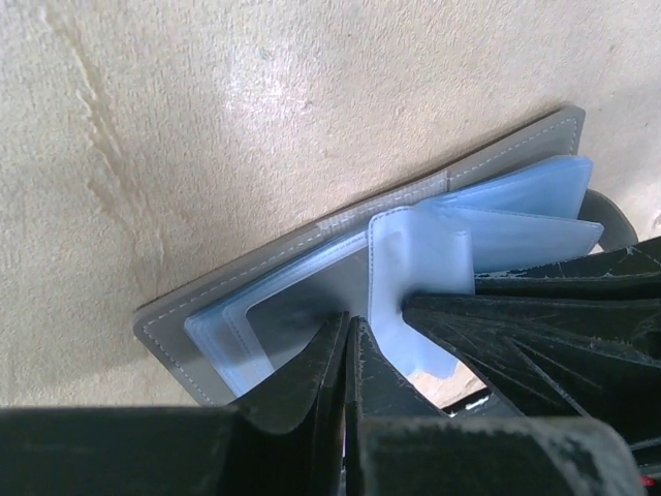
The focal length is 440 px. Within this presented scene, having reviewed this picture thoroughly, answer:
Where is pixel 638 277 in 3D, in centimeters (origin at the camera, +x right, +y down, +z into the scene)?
(8.9, 0.8, 11.9)

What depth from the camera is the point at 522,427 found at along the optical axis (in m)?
0.032

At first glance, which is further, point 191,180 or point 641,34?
point 641,34

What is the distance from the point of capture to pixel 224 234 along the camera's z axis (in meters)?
0.122

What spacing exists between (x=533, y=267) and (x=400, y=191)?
53mm

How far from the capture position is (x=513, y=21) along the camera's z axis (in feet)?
0.395

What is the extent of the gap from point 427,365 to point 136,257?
0.123 m

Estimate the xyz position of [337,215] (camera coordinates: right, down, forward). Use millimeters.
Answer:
(2, -10, 134)

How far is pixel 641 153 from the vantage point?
0.191 m

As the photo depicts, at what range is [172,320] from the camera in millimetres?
129

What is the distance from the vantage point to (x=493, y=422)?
1.25 inches

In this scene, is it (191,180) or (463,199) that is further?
(463,199)

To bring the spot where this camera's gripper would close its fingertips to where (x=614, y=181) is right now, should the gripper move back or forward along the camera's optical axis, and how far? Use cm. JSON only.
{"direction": "forward", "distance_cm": 4.6}

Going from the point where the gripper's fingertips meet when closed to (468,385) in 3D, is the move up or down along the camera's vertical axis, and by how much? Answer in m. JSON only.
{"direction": "down", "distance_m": 0.057}

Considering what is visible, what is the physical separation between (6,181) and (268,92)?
0.055 meters

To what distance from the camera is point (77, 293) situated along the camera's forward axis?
11.4cm

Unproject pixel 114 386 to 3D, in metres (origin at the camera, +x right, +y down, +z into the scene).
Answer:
(-0.064, 0.041, 0.137)

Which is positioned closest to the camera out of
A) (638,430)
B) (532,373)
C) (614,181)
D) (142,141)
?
(142,141)

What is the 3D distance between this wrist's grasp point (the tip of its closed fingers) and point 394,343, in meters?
0.033

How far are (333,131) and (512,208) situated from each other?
2.75 inches

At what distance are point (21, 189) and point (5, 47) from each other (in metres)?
0.027

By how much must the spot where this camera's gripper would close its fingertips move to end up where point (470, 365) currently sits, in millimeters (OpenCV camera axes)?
(45, 17, 9)

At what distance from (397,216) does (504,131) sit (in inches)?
1.87

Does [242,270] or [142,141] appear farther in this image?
[242,270]

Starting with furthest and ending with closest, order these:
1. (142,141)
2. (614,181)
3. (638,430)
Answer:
(614,181)
(638,430)
(142,141)

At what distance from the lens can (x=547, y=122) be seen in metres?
0.147

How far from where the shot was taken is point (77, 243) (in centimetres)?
10.7
